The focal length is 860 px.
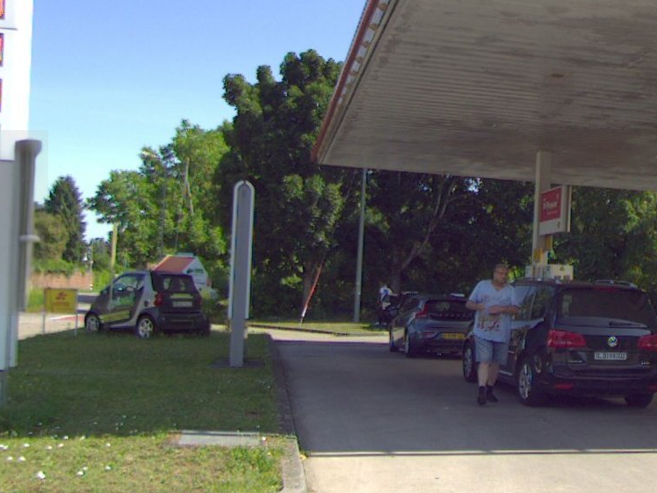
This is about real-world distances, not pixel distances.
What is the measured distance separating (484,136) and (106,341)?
370 inches

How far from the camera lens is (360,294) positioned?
135 ft

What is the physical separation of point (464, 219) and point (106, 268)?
79.3ft

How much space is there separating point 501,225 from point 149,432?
34134 millimetres

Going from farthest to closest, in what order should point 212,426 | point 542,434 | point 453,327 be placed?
point 453,327 → point 542,434 → point 212,426

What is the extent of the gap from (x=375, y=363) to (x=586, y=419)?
576cm

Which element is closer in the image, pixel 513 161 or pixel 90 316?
pixel 90 316

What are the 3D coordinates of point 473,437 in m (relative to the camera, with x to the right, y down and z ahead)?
(1.40, 1.76, 8.15)

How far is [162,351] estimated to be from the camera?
47.6ft

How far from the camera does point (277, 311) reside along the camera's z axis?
39.8 metres

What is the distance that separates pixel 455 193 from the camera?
3957cm

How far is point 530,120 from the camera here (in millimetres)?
17767

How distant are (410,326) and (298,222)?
63.2 ft

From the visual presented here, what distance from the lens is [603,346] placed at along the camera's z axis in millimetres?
10196

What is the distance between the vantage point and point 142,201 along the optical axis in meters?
57.6

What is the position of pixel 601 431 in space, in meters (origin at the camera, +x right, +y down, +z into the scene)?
(2.76, 1.79, 8.40)

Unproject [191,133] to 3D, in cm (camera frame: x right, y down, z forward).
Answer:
(-870, -707, 5869)

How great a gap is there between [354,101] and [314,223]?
66.3 ft

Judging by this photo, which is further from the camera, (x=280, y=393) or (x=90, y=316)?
(x=90, y=316)

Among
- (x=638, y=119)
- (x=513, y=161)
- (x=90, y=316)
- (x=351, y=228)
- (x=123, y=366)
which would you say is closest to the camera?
(x=123, y=366)

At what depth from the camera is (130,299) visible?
774 inches

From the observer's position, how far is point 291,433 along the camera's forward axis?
26.4ft

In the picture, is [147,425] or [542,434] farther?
[542,434]
